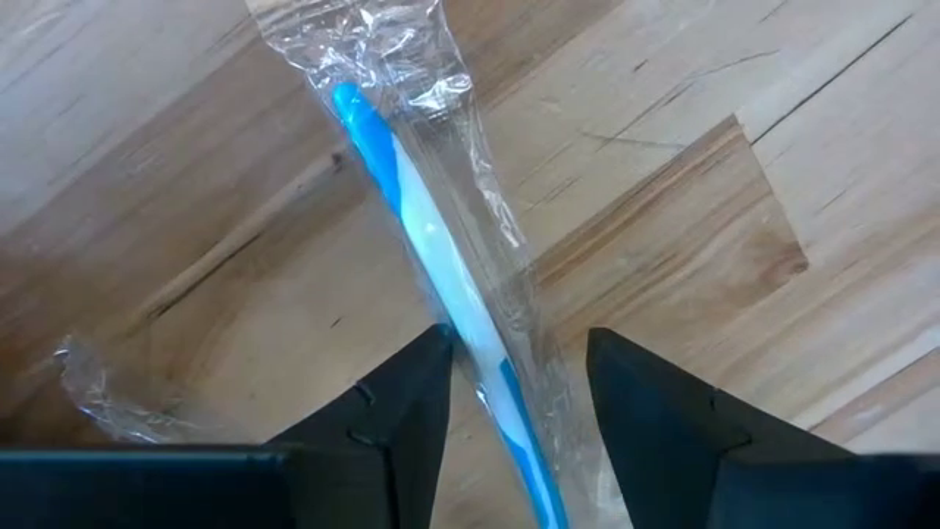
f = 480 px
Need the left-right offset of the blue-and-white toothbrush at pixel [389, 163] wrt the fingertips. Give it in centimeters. 2.5 centimeters to the left
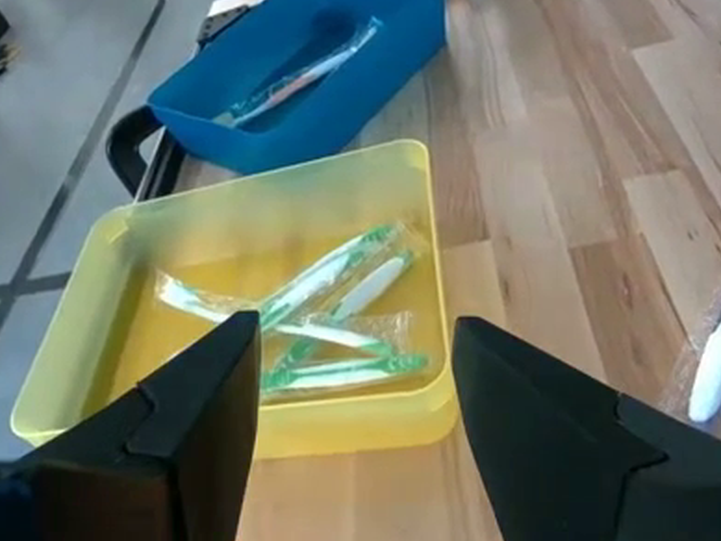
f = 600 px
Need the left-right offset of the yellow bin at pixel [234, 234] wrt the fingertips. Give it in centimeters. 6.6 centimeters to the left
